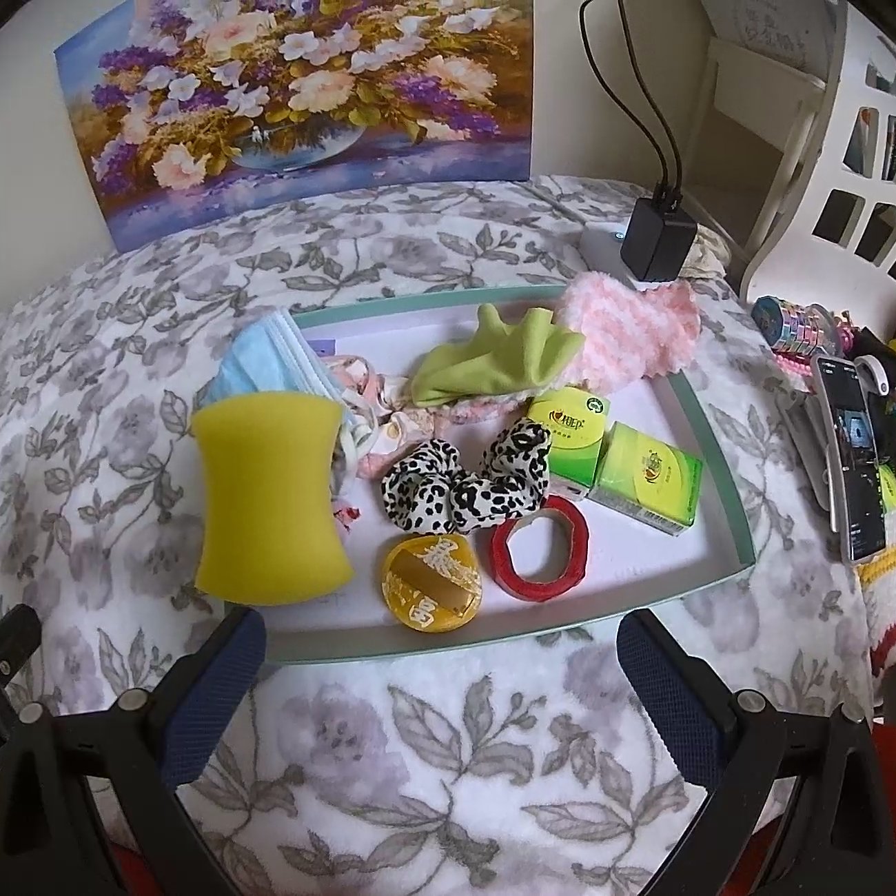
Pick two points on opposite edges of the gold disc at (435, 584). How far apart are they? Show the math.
Real span ≈ 5.1 cm
Edge pixels: (380, 589), (480, 580)
Span in pixels = √((480 - 380)² + (589 - 580)²) = 100 px
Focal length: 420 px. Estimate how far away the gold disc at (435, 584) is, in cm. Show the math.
Depth = focal length · real span / span in pixels = 420 · 5.1 / 100 = 21.4 cm
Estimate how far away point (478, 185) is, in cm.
42.2
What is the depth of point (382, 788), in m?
0.178
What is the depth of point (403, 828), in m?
0.166
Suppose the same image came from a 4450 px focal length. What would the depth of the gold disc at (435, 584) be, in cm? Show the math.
Depth = focal length · real span / span in pixels = 4450 · 5.1 / 100 = 226.9 cm
